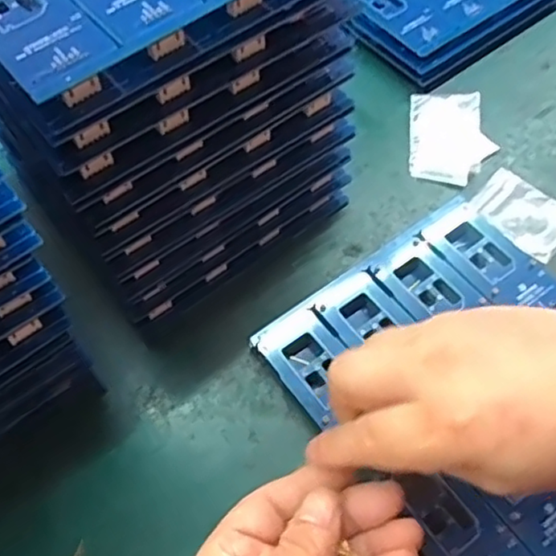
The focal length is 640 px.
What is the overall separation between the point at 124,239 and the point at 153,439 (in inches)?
4.34

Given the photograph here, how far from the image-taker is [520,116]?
0.458m

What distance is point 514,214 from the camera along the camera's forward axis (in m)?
0.416

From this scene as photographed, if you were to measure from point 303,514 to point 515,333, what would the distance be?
0.377 feet

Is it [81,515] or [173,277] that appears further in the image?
[173,277]

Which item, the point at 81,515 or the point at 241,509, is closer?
the point at 241,509

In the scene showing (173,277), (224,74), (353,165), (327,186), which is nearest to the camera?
(224,74)

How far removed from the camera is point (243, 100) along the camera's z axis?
314mm

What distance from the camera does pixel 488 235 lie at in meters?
0.394

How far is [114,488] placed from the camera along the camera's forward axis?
0.330 meters

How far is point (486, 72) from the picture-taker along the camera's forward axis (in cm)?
47.7

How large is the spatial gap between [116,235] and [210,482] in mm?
139

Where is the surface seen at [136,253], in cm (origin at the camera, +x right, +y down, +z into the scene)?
(-7.5, -1.3, 33.4)

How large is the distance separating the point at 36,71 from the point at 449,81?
1.071 feet

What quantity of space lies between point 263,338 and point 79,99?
0.166 meters

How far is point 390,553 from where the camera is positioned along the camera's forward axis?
263mm

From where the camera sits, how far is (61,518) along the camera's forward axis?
31.9 cm

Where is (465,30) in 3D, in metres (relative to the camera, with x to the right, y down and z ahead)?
(0.134, -0.178, 0.468)

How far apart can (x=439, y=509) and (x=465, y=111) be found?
267mm

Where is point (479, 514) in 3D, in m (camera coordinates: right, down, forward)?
(0.096, 0.113, 0.309)

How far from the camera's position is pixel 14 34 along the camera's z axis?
24.9 centimetres

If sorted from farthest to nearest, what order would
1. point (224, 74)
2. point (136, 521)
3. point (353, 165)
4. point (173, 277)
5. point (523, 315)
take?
point (353, 165) > point (173, 277) > point (136, 521) > point (224, 74) > point (523, 315)

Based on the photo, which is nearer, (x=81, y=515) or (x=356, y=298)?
(x=81, y=515)
